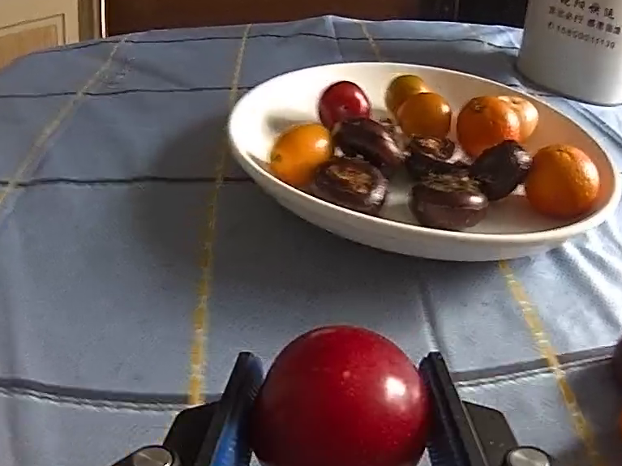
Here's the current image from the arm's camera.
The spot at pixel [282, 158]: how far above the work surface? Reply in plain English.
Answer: Its height is 1.2 inches.
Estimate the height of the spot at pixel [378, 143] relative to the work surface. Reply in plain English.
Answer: Its height is 1.5 inches.
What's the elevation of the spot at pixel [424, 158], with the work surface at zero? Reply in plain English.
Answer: Its height is 1.0 inches.
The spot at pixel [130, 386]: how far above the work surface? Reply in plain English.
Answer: It's 0.0 inches up.
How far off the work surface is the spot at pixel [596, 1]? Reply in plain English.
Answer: It's 4.4 inches up.
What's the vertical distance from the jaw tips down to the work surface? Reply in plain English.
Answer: I'd estimate 2.4 inches.
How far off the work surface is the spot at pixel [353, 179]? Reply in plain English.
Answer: Its height is 1.2 inches.
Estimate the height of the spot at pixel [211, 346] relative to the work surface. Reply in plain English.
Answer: Its height is 0.0 inches.
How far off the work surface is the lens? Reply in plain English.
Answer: The camera is at 6.7 inches.
